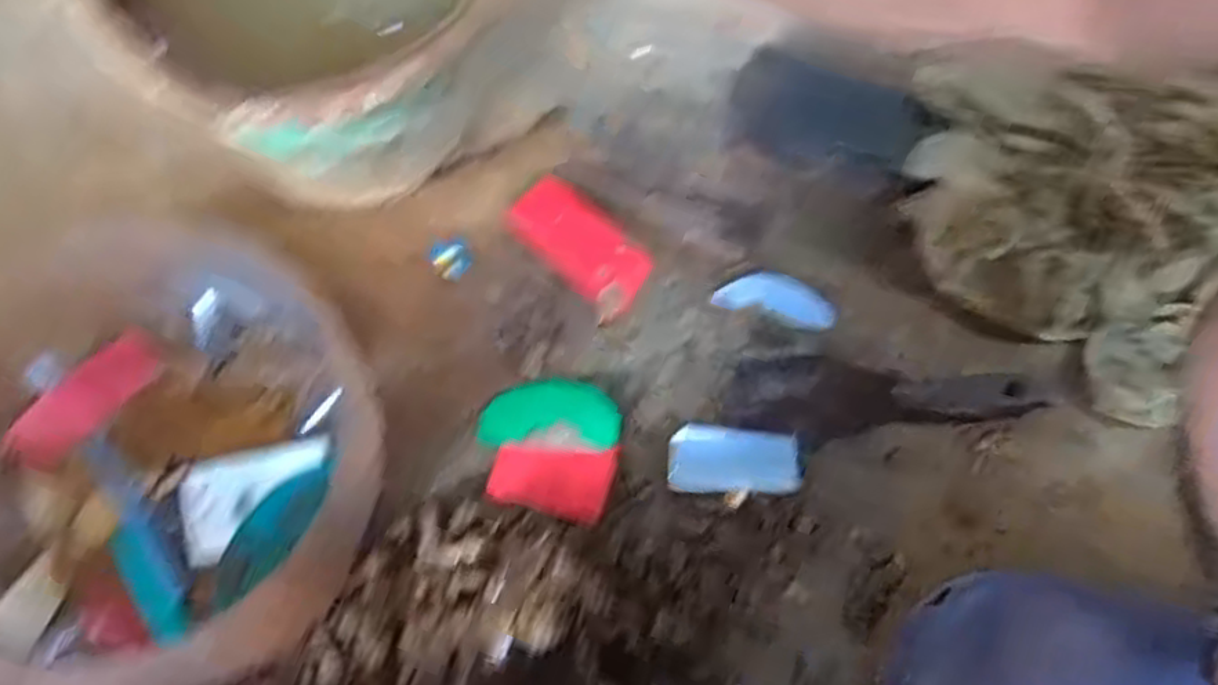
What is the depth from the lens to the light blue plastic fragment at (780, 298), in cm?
61.5
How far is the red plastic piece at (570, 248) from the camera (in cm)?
63.3
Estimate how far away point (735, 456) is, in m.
0.560
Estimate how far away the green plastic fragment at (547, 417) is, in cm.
58.6
